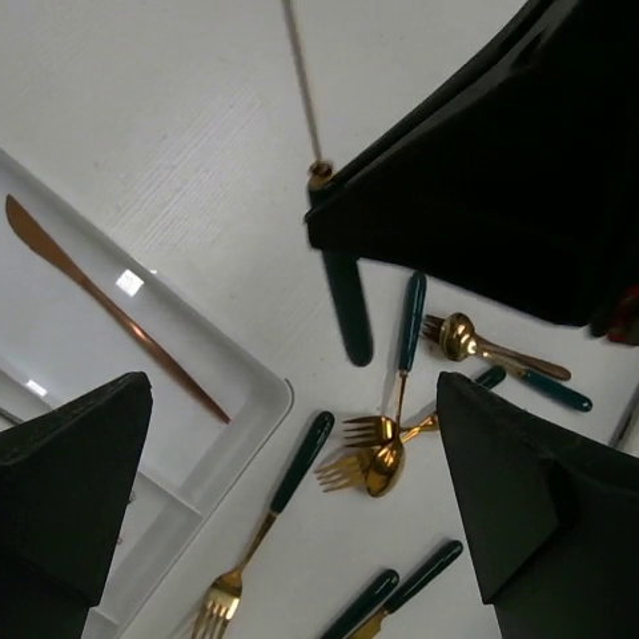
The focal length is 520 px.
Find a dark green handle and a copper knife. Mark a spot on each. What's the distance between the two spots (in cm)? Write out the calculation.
Dark green handle: at (320, 431), depth ≈ 39.6 cm
Copper knife: at (29, 232), depth ≈ 34.4 cm
Gap across the image ≈ 24.1 cm
Depth gap = 39.6 - 34.4 = 5.2 cm
Total distance = √(gap across the image² + depth gap²) = √(24.1² + 5.2²) = 24.7 cm
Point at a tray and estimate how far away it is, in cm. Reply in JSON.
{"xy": [29, 340], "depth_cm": 34.1}
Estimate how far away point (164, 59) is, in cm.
38.5
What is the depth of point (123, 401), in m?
0.131
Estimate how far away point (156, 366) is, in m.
0.364
